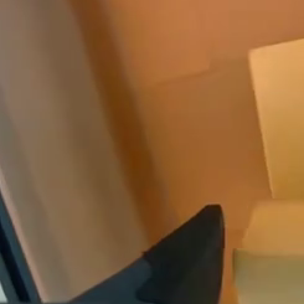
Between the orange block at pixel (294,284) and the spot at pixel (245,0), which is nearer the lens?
The orange block at pixel (294,284) is nearer.
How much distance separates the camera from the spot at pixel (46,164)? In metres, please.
Its depth is about 0.139 metres.
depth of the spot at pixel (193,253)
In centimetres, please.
I'd estimate 7.6 centimetres.
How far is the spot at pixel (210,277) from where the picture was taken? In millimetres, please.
About 87 millimetres from the camera.
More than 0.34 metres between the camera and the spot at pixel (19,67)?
no
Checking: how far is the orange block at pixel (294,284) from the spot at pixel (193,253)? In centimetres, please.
3.6 centimetres
